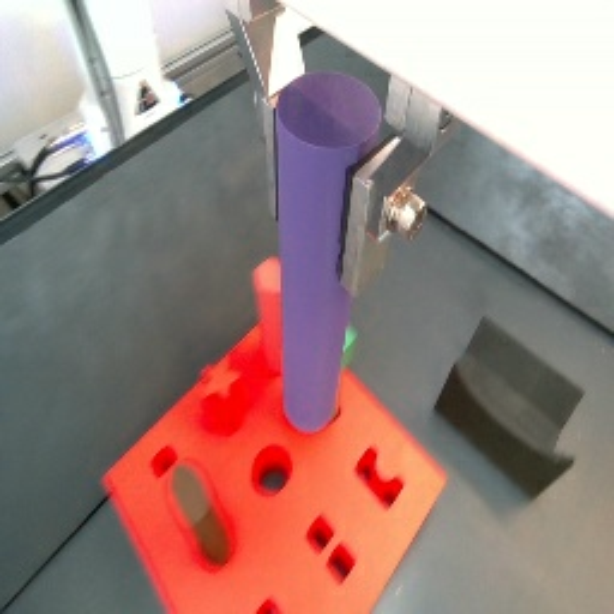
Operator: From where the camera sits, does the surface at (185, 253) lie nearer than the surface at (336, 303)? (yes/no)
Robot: No.
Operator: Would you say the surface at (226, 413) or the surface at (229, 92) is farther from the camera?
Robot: The surface at (229, 92).
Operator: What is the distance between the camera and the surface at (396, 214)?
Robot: Roughly 4.7 inches.
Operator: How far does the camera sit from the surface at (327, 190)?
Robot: Roughly 5.0 inches.
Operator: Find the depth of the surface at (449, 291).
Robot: Roughly 20.7 inches.
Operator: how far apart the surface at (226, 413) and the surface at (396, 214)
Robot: Roughly 10.6 inches.
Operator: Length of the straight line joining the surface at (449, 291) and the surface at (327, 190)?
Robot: Roughly 17.6 inches.
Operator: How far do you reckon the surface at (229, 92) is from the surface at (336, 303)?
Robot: Roughly 15.1 inches.
